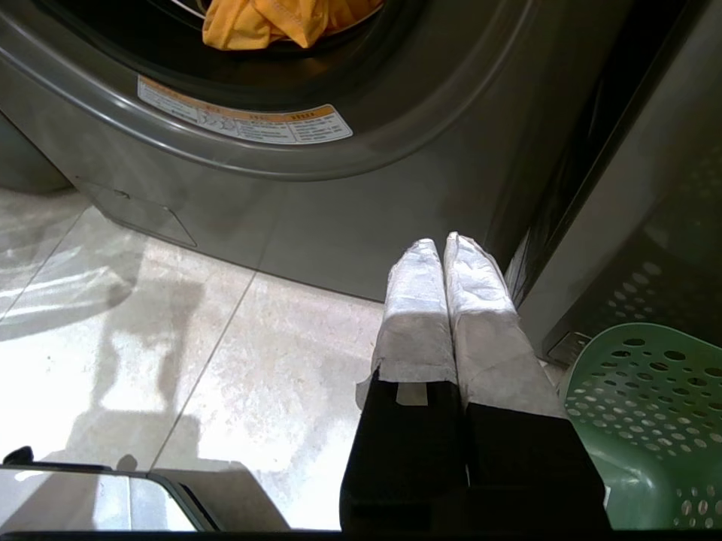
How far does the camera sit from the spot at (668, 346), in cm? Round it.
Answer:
44 centimeters
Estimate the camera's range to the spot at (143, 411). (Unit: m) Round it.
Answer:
0.73 meters
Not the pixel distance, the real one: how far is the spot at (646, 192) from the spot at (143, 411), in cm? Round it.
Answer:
70 centimeters
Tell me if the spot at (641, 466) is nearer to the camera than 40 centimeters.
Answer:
no
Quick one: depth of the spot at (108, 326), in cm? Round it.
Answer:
79 centimeters
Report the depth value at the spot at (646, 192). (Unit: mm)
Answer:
371 millimeters
